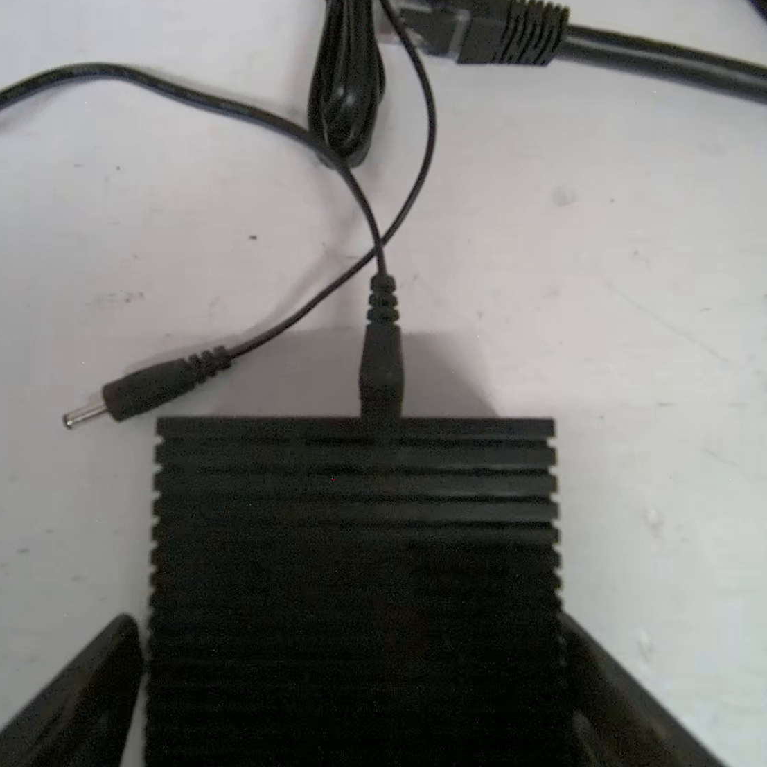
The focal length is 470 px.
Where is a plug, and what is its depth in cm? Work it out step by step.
Pixel: (167, 380)
Opposite edges: (64, 423), (229, 354)
Apparent size = sqrt((229 - 64)^2 + (423 - 354)^2) = 179 px
Real size: about 3.9 cm
Depth = focal length * real size / apparent size = 470 * 3.9 / 179 = 10.2 cm
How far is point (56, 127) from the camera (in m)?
0.112
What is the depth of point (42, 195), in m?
0.110
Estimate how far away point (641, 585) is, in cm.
9.8
